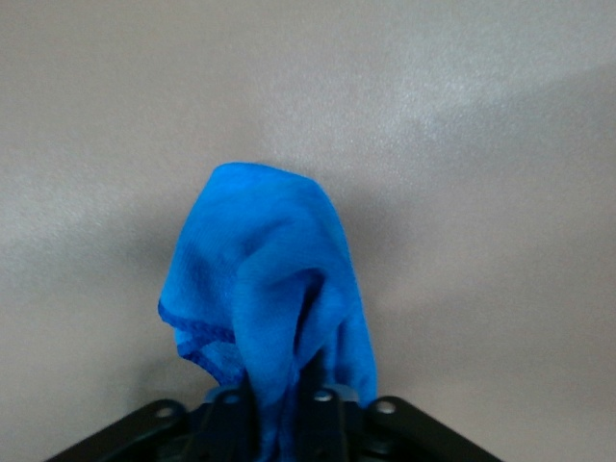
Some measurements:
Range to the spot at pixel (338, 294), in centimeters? About 13.1 cm.
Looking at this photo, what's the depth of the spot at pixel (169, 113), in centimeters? 14.1 cm or so.
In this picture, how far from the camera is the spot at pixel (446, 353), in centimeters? About 15.3 cm.
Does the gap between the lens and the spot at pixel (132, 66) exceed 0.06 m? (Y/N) Y
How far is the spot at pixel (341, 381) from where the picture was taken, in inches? Looks like 5.6 in.
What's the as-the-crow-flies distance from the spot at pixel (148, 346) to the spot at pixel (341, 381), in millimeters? Around 81 mm, point to point.
